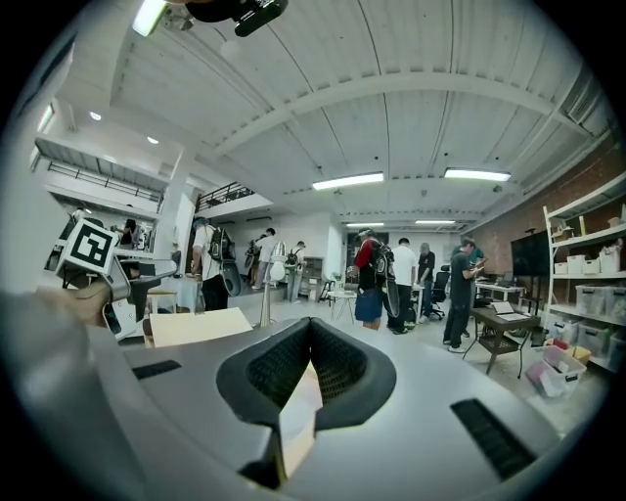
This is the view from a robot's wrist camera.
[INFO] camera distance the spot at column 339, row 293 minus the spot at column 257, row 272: -1.77 meters
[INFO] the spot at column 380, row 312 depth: 1.64 meters
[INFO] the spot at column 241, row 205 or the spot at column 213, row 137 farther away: the spot at column 241, row 205
